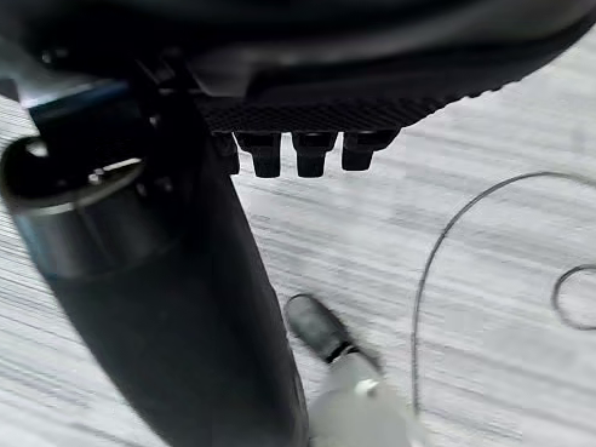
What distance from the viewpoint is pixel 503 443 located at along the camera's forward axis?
0.569 meters

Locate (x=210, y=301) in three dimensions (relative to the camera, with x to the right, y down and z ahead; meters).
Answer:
(-0.015, 0.014, 0.063)

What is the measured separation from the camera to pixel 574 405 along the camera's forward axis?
1.863 feet

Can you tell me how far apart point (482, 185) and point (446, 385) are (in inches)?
12.99

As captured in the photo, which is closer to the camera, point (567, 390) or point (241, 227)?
point (241, 227)

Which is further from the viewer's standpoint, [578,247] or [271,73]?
[578,247]

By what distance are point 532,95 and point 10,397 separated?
1.084m

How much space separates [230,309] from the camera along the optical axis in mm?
66

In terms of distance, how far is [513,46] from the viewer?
54 mm

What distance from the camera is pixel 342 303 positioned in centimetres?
61.3

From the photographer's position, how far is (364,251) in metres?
0.618

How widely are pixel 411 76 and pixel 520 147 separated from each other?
0.658 m

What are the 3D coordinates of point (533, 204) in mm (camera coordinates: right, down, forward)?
(380, -30, 603)

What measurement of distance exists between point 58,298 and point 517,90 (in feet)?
2.403

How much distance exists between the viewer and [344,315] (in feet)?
2.000

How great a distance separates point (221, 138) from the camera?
11.4cm

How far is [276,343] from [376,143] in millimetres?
66

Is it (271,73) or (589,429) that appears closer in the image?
(271,73)

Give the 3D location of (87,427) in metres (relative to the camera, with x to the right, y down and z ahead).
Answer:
(-0.387, 0.375, 0.641)

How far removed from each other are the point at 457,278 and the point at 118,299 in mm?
623

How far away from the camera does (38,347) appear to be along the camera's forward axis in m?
0.674
